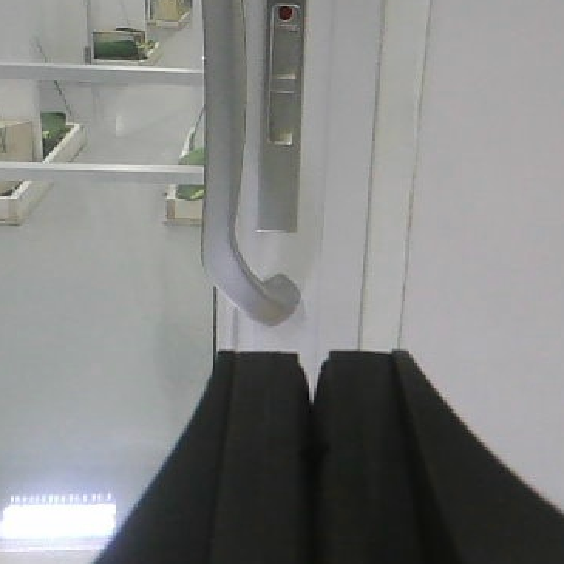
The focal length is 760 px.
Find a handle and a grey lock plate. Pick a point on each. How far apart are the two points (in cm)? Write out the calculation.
Handle: at (224, 90), depth ≈ 43.9 cm
Grey lock plate: at (283, 57), depth ≈ 49.8 cm
Gap across the image ≈ 4.3 cm
Depth gap = 49.8 − 43.9 = 5.9 cm
Distance = √(gap across the image² + depth gap²) = √(4.3² + 5.9²) = 7.3 cm
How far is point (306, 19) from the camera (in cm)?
48.9
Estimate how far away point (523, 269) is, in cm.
56.1
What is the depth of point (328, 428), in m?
0.094
